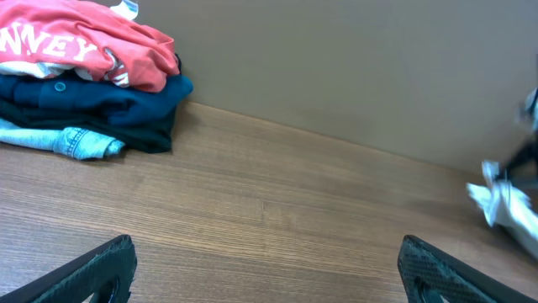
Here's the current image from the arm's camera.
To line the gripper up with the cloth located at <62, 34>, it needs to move 26.5 cm left.
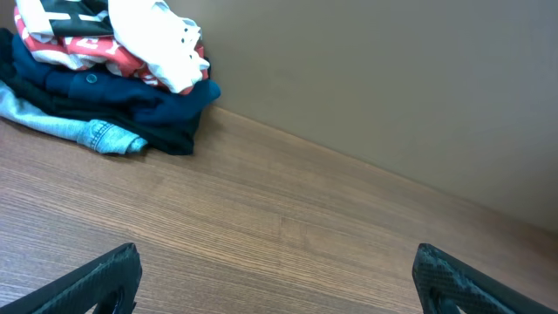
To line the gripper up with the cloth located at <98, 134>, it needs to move 22.1 cm left.
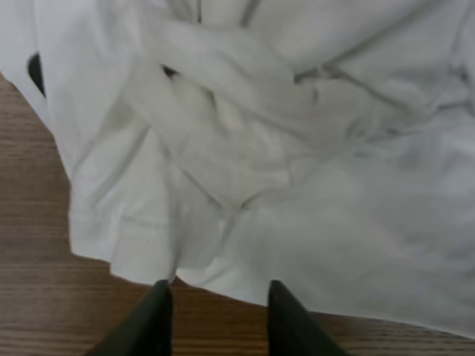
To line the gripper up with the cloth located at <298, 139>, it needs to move 3.8 cm right.
